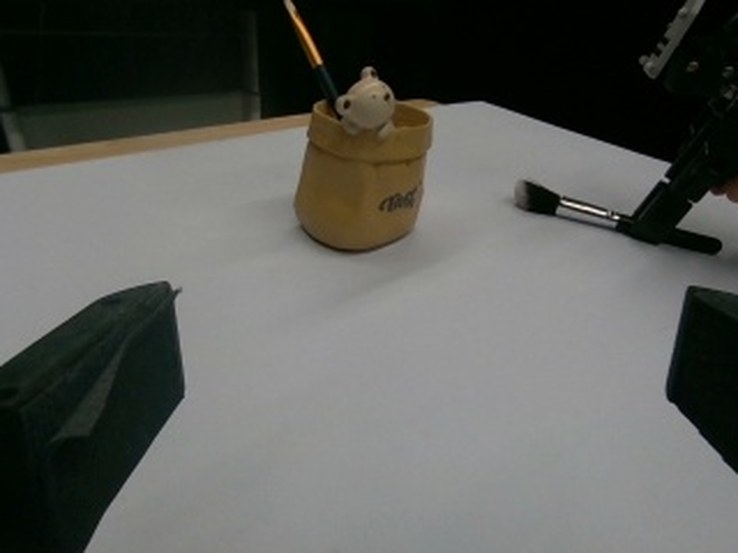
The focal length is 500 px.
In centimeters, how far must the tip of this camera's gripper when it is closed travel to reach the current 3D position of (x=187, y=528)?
11.1

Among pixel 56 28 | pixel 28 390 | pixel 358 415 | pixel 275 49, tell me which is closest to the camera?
pixel 28 390

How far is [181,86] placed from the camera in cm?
168.0

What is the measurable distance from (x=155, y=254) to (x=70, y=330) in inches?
9.47

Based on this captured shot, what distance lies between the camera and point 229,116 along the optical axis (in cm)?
182.7

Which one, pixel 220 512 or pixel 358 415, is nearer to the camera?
pixel 220 512

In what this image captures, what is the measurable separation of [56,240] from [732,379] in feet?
1.07

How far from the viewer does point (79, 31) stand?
1.44 m

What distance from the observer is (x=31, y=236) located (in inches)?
11.64

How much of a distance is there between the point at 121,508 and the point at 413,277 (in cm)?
18.8

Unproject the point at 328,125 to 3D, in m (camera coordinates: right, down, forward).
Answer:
(-0.023, -0.085, 0.283)

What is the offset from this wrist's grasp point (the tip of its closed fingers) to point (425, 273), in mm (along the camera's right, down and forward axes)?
(23, -10, 191)

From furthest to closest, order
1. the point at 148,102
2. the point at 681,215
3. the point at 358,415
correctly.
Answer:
the point at 148,102
the point at 681,215
the point at 358,415

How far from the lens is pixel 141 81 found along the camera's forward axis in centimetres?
160.3

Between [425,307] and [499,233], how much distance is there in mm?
115

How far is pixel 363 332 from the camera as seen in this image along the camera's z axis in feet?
0.82

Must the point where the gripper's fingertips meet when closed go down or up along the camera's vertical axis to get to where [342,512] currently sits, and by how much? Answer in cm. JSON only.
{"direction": "down", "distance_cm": 7.3}

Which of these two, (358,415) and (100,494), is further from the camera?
(358,415)

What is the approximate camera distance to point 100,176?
37.6 cm

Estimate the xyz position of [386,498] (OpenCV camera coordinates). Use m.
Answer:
(0.006, 0.078, 0.175)

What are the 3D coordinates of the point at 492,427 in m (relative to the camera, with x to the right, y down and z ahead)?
(0.052, 0.063, 0.208)

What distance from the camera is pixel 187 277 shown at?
27.6 cm

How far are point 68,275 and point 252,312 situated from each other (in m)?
0.10

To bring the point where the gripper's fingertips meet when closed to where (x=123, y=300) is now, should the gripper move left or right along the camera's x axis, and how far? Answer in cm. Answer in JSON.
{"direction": "left", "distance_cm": 4.9}

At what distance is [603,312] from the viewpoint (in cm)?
28.9

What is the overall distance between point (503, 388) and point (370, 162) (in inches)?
5.61

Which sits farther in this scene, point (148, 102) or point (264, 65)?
point (264, 65)
